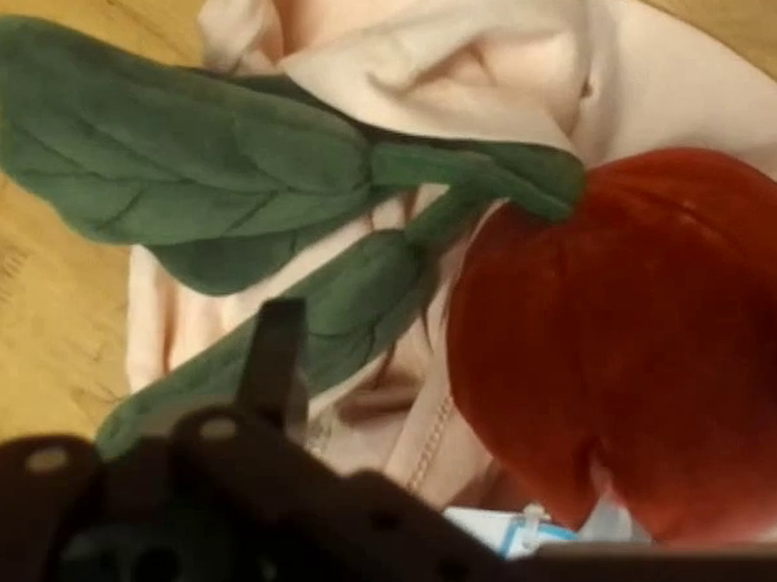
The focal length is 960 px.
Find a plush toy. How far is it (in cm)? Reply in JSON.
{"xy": [635, 330], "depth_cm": 16.4}
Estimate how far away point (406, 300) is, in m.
0.212
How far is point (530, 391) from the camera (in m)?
0.171
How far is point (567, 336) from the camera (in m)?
0.168
